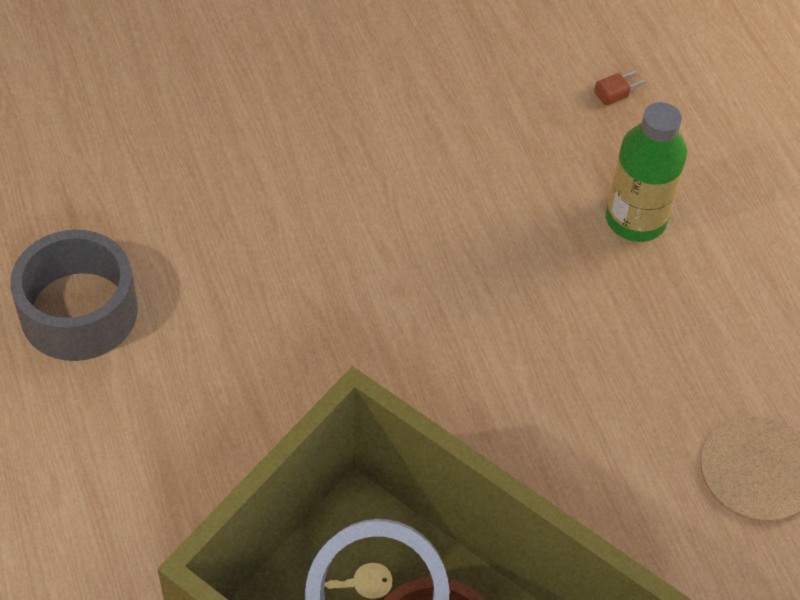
Prompt: closer one? the key at x=367, y=582 / the plug at x=615, y=87
A) the plug
B) the key
Response: B) the key

Prompt: The spot at pixel x=113, y=149 — depth?
A) 1.4 m
B) 0.7 m
Response: A) 1.4 m

Prompt: How far do you reckon the plug at x=615, y=87 is from the key at x=367, y=582?
A) 0.5 m
B) 0.4 m
C) 0.2 m
D) 0.8 m
Response: A) 0.5 m

Prompt: What is the distance between the spot at pixel x=708, y=127 and the bottle at x=647, y=175, measured point to point?
A) 0.3 m
B) 0.2 m
Response: B) 0.2 m

Prompt: From this vantage point, how far off is the bottle at x=647, y=175?
A) 2.2 m
B) 1.3 m
Response: B) 1.3 m

Prompt: distance from camera to the spot at pixel x=535, y=525?
A) 0.6 m
B) 1.1 m
C) 2.1 m
Response: B) 1.1 m

Prompt: Does the gap between the lens and the spot at pixel x=708, y=127 exceed 0.68 m?
A) Yes
B) No
Response: A) Yes

